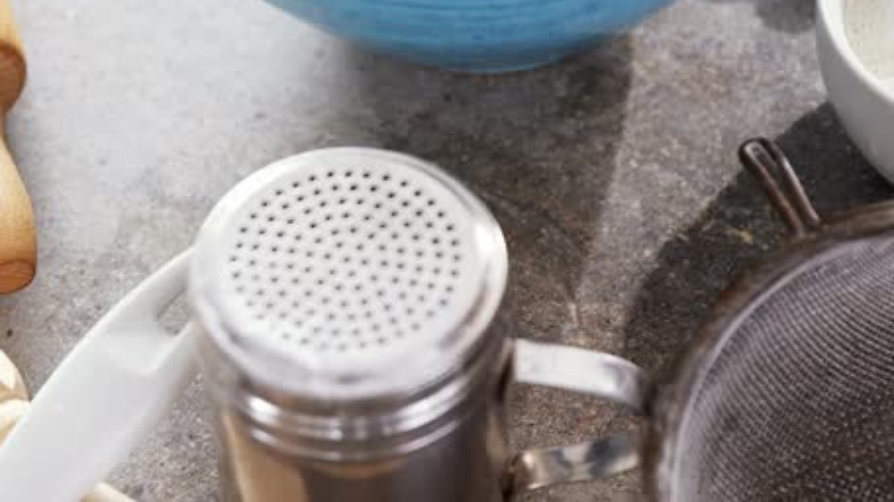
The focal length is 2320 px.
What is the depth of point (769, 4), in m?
0.740
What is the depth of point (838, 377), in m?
0.593
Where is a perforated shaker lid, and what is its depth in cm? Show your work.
Pixel: (347, 273)
Opposite edges: (191, 289), (504, 265)
Size in pixels = √((504 - 191)² + (289 - 265)²) = 314 px
Real size ≈ 7.1 cm
Distance from the camera = focal length · real size / size in pixels = 2320 · 7.1 / 314 = 52.5 cm
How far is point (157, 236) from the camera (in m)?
0.677
